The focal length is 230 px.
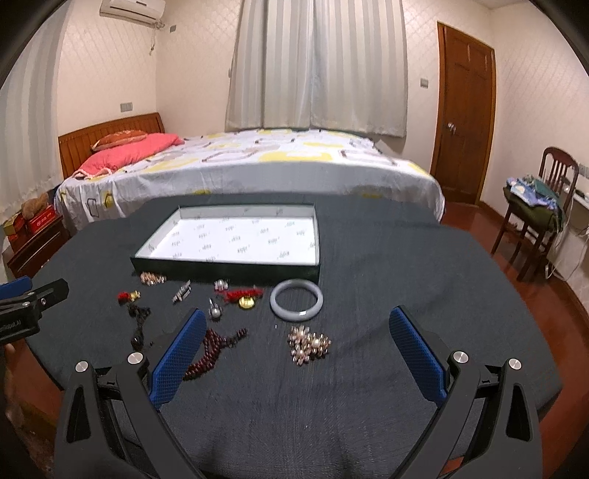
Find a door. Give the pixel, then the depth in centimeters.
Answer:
(464,111), 147.4 centimeters

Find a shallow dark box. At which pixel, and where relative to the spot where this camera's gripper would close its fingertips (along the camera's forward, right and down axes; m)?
(225, 266), offset (0.181, -0.104, -0.009)

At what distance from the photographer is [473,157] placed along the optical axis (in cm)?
174.3

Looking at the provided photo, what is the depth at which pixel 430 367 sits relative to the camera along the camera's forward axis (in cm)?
6.4

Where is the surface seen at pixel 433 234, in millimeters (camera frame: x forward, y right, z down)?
(434, 299, -27)

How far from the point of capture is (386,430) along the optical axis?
14.5 cm

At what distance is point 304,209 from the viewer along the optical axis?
0.48 meters

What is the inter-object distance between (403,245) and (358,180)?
13.43 inches

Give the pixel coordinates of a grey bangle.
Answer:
(296, 299)

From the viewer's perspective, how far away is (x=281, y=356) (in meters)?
0.22

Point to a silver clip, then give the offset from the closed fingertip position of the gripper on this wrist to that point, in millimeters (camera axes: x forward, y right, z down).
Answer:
(181, 291), offset (161, -167, 28)

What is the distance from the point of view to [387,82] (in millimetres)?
1482

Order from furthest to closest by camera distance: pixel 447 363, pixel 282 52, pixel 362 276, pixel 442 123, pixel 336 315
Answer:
pixel 442 123, pixel 282 52, pixel 362 276, pixel 336 315, pixel 447 363

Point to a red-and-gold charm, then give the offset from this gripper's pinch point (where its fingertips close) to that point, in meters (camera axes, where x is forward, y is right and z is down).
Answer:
(129, 296), offset (0.144, -0.262, 0.040)

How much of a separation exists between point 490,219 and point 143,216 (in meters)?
2.94

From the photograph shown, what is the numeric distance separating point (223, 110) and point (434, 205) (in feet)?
6.63

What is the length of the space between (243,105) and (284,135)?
2.201ft

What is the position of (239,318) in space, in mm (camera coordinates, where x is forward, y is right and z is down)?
(268, -73, 89)

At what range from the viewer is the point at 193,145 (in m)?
1.35

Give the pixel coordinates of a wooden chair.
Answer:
[534,217]

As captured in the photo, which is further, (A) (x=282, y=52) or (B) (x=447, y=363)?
(A) (x=282, y=52)

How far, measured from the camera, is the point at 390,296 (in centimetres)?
29.4

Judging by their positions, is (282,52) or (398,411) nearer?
(398,411)
